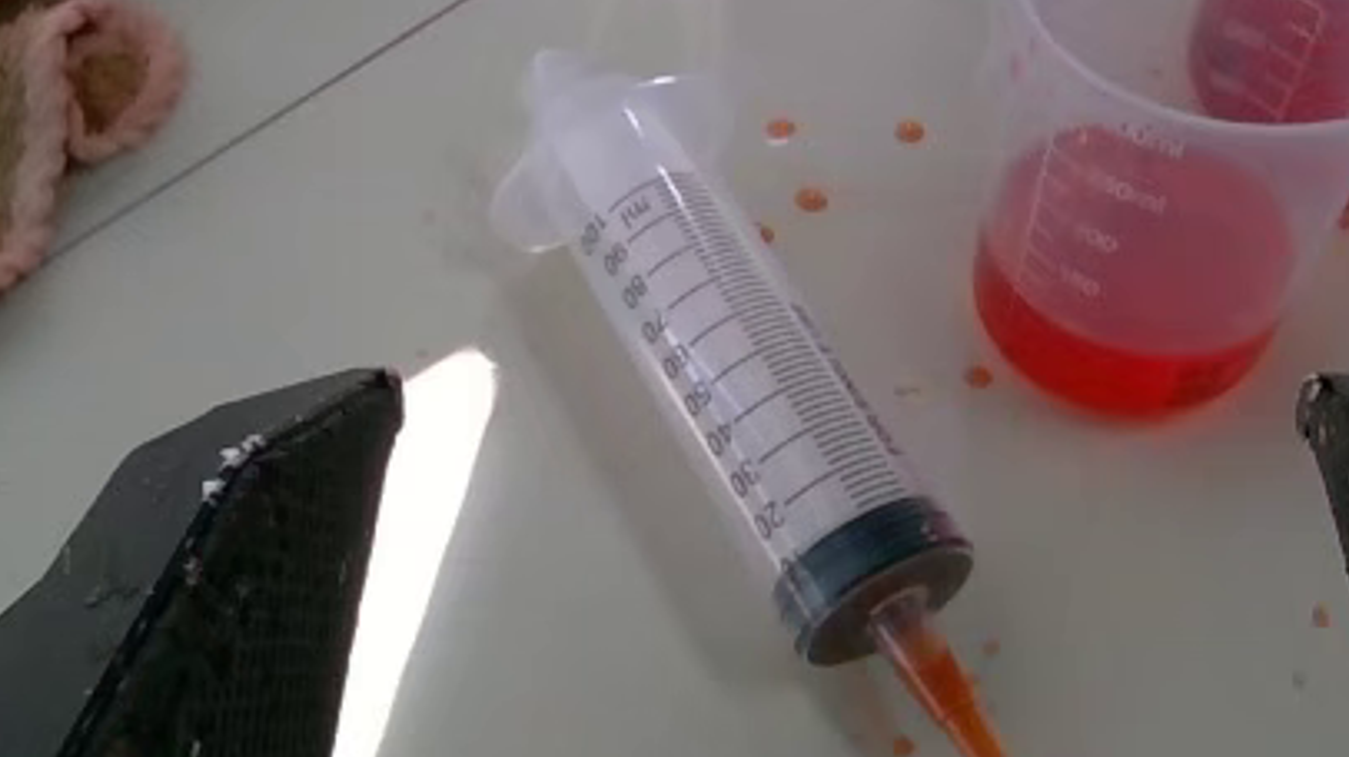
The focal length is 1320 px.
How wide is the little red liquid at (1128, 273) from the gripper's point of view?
About 6.1 cm
